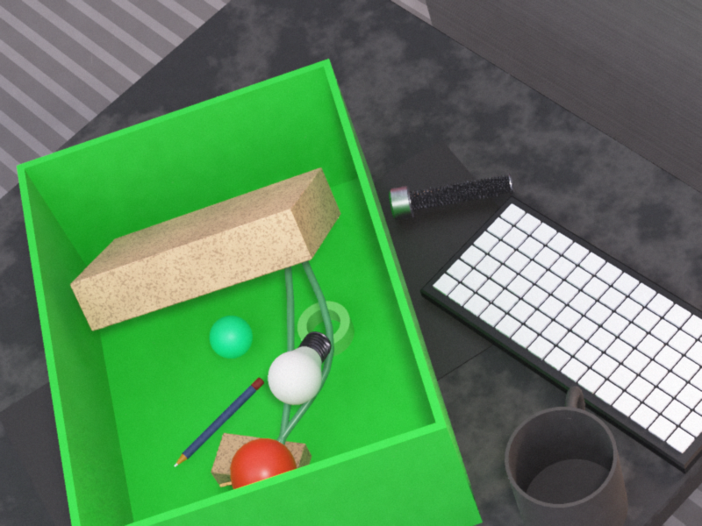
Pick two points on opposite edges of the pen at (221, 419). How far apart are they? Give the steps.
Real size ≈ 11.1 cm
Edge pixels: (175, 466), (262, 379)
Size in pixels = √((262 - 175)² + (466 - 379)²) = 123 px
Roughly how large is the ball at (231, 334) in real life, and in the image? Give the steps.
Real size ≈ 3.8 cm
Edge pixels: (231, 316), (231, 358)
Size in pixels = 358 - 316 = 42 px
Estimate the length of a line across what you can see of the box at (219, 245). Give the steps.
Real size ≈ 24.3 cm
Edge pixels: (76, 296), (337, 205)
Size in pixels = √((337 - 76)² + (296 - 205)²) = 276 px
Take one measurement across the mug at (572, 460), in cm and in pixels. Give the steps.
Real size ≈ 9.0 cm
Edge pixels: (507, 474), (616, 451)
Size in pixels = √((616 - 507)² + (474 - 451)²) = 111 px
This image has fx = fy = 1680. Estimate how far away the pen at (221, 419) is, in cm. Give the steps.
Distance = focal length × real size / size in pixels = 1680 × 11.1 / 123 = 151.6 cm
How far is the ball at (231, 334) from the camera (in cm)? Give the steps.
Distance = focal length × real size / size in pixels = 1680 × 3.8 / 42 = 152.0 cm
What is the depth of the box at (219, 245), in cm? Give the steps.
Distance = focal length × real size / size in pixels = 1680 × 24.3 / 276 = 147.9 cm
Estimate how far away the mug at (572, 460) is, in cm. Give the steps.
Distance = focal length × real size / size in pixels = 1680 × 9.0 / 111 = 136.2 cm
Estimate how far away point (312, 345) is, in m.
1.45
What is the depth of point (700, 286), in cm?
149.6
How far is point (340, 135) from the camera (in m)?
1.59
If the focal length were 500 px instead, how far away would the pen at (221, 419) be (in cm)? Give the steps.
Distance = focal length × real size / size in pixels = 500 × 11.1 / 123 = 45.1 cm
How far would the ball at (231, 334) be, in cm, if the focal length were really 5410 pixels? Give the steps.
Distance = focal length × real size / size in pixels = 5410 × 3.8 / 42 = 489.5 cm
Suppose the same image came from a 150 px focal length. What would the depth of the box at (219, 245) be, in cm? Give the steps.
Distance = focal length × real size / size in pixels = 150 × 24.3 / 276 = 13.2 cm
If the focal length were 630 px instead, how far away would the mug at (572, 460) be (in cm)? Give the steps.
Distance = focal length × real size / size in pixels = 630 × 9.0 / 111 = 51.1 cm
